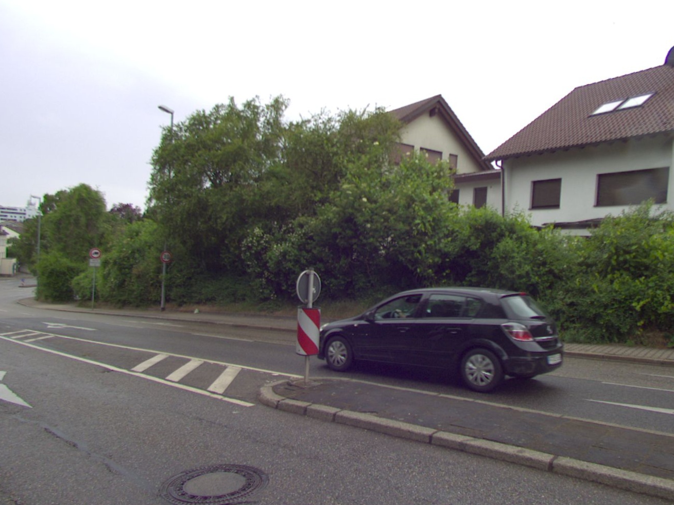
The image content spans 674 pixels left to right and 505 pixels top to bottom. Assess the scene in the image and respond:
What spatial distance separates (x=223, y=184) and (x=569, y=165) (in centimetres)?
1570

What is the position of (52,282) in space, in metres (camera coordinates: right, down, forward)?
(-24.00, 2.46, 43.85)

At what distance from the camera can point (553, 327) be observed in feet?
20.9

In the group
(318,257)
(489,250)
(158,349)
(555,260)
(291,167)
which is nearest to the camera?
(158,349)

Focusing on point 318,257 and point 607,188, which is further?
point 607,188

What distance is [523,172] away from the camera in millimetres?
25215

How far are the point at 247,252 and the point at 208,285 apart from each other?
4730 mm

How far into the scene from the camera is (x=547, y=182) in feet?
79.5

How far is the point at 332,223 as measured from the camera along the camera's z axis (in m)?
17.5

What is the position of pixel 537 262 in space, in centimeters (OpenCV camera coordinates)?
(577, 29, 1467)

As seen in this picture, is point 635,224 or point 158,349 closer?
point 158,349

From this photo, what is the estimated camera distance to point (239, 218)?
22634 mm

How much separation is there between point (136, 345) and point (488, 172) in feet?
79.6

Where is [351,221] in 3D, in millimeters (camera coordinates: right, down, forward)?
(490, -1023, 17804)

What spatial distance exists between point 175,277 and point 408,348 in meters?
20.8

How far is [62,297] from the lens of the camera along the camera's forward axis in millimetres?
44366

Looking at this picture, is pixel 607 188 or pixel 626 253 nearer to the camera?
pixel 626 253

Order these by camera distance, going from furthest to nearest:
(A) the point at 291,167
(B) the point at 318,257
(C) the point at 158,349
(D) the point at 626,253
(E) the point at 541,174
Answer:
1. (E) the point at 541,174
2. (A) the point at 291,167
3. (B) the point at 318,257
4. (D) the point at 626,253
5. (C) the point at 158,349

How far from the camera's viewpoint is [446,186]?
1842cm

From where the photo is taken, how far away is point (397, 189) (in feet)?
56.3

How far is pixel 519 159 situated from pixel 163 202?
1731cm

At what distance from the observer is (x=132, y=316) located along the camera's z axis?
25.8m

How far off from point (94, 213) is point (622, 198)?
44.1m
